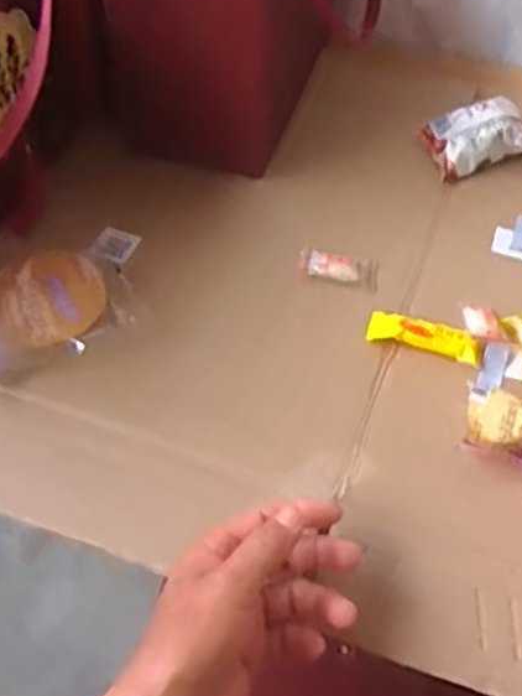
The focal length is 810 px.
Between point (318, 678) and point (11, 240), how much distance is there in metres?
0.462

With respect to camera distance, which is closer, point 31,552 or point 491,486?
point 491,486

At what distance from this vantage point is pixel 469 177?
2.201 feet

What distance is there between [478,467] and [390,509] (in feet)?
0.201

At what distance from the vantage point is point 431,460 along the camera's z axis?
0.510m

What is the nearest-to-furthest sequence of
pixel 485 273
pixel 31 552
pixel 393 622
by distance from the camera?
pixel 393 622 → pixel 485 273 → pixel 31 552

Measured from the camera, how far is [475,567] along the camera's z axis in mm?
480

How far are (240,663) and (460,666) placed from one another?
14.5 centimetres

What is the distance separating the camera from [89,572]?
1017mm

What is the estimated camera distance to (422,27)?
802mm

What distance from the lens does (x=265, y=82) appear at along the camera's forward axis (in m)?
0.765

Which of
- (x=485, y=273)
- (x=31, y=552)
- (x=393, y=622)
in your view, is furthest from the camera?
(x=31, y=552)

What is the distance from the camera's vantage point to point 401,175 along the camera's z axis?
67.1 centimetres

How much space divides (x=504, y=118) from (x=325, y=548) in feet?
1.310

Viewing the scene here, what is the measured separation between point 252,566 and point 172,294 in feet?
0.880

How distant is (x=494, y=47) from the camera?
79.0 centimetres

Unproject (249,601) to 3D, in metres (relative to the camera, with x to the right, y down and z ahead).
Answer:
(-0.004, 0.119, 0.402)

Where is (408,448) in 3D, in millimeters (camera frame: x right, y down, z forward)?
(95, 63, 517)

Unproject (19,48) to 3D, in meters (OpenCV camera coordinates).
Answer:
(-0.171, -0.213, 0.576)

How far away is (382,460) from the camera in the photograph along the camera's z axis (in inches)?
20.28

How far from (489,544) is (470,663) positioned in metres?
0.065
